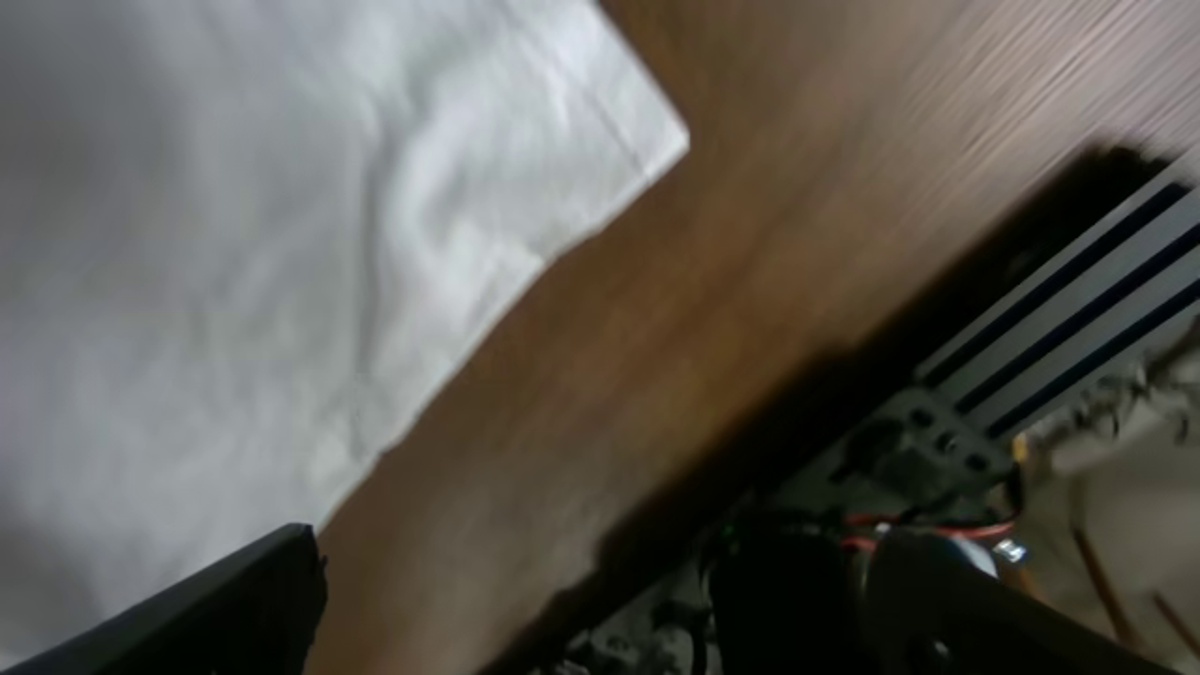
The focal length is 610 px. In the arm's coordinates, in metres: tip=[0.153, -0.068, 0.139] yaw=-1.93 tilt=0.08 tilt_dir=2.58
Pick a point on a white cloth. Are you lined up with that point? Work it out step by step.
White cloth: at (306, 171)
Going straight down, the gripper lands at: (603, 232)
Gap right in the picture ≈ -0.107 m
Gap up in the picture ≈ 0.022 m
Picture right, in the arm's axes = (cos(yaw), sin(yaw)) = (cos(-1.93), sin(-1.93)) = (-0.352, -0.936)
Picture up, in the arm's axes = (-sin(yaw), cos(yaw)) = (0.936, -0.352)
Move = gap right × picture right + gap up × picture up = -0.107 × (-0.352, -0.936) + 0.022 × (0.936, -0.352) = (0.058, 0.092) m
New position = tip + move = (0.153, -0.068) + (0.058, 0.092) = (0.211, 0.024) m
Length of the move = √(0.058² + 0.092²) = 0.109 m
Lined up (within 0.02 m)? 0.109 ≥ 0.02, so no
